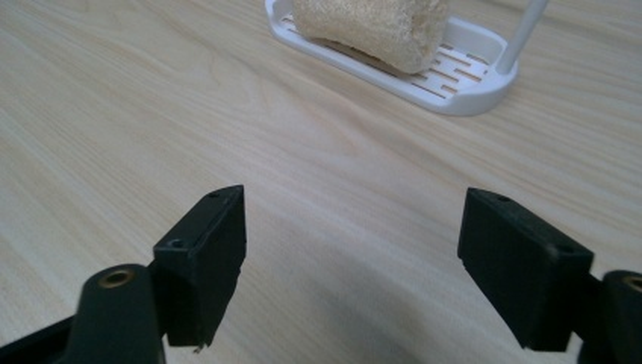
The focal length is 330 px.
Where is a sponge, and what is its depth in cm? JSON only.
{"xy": [392, 28], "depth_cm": 16.0}
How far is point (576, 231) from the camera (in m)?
0.144
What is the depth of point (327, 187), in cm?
16.0
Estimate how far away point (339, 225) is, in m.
0.150
